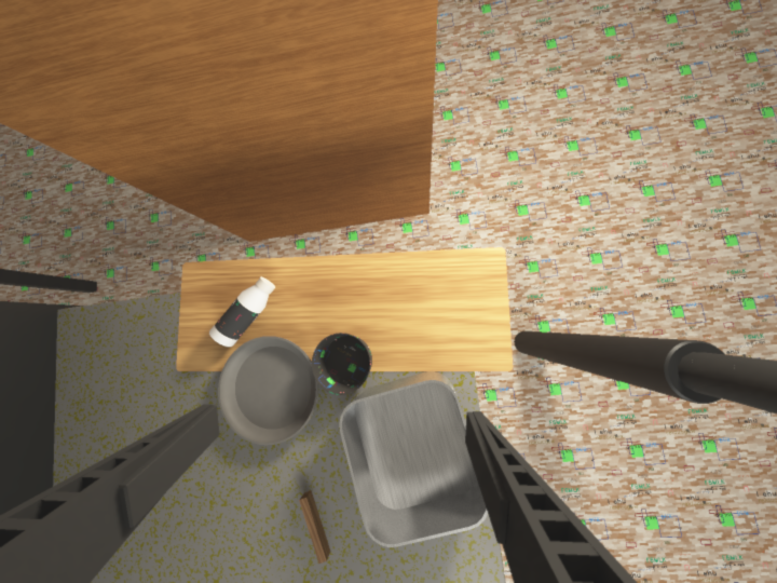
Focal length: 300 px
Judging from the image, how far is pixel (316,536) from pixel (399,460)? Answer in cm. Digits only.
17.2
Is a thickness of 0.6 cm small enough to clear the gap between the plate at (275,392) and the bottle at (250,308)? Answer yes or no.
Yes
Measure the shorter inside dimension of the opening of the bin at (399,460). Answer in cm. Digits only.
16.5
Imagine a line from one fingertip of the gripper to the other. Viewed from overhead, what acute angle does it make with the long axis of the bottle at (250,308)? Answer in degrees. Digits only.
51
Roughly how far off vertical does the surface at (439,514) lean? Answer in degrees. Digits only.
0
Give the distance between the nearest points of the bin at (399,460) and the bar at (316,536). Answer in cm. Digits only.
9.9
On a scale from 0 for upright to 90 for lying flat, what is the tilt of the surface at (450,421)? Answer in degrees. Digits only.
90
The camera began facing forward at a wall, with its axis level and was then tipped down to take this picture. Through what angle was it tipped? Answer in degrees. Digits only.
81
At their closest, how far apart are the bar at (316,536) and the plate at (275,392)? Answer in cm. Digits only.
9.3
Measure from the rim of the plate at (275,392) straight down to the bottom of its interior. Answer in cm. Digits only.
1.8
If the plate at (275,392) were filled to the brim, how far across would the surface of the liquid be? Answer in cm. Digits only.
17.0
